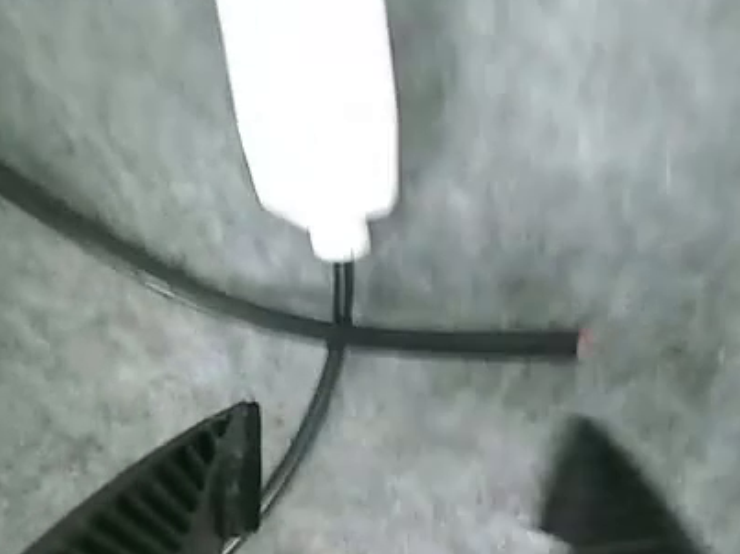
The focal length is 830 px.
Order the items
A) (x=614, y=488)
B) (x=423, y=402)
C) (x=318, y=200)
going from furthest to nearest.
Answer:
(x=423, y=402) > (x=318, y=200) > (x=614, y=488)

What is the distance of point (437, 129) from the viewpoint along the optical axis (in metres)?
0.153

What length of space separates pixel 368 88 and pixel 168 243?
49 millimetres

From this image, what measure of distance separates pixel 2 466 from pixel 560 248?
0.383 ft

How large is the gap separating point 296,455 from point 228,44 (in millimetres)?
78

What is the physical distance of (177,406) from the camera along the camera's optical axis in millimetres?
160

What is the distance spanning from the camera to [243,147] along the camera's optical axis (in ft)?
0.490

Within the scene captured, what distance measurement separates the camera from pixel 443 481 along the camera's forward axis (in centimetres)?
16.5

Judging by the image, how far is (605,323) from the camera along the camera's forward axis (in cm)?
16.0

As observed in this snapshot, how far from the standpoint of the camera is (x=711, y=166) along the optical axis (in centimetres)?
15.6

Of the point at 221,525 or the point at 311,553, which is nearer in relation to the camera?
the point at 221,525

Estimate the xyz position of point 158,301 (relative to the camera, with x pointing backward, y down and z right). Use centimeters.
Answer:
(-15.6, 0.5, -4.0)

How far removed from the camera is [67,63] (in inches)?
5.81

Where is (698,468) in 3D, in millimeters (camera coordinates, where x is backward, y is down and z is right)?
(-166, 38, 65)

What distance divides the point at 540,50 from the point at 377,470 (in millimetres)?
85

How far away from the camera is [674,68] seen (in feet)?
0.502

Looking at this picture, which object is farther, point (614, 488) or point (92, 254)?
point (92, 254)

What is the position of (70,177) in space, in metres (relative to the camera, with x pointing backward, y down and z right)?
(-0.151, -0.018, -0.055)

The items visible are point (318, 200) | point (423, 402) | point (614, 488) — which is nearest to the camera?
point (614, 488)

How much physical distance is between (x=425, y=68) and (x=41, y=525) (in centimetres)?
11.6

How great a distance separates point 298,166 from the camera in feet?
0.451

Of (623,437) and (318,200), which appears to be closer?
(318,200)

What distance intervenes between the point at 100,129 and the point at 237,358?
0.050 metres
